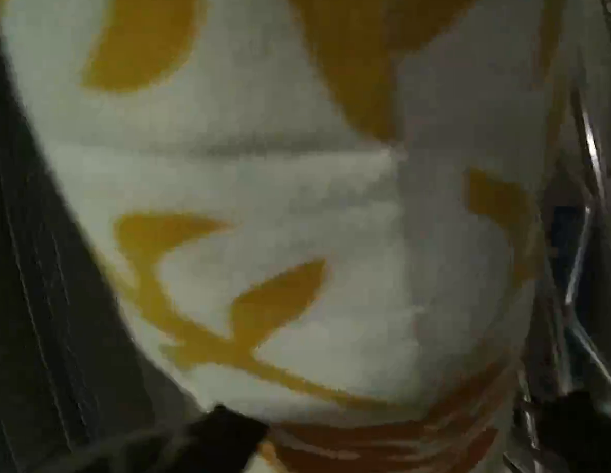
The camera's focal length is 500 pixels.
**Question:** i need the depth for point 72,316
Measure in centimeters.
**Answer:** 59.5 centimeters

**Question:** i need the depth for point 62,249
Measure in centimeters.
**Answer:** 63.2 centimeters

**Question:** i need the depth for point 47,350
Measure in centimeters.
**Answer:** 52.9 centimeters

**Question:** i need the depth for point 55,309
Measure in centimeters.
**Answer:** 56.8 centimeters

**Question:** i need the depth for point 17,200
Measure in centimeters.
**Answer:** 55.3 centimeters

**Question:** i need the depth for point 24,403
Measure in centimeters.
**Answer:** 46.7 centimeters

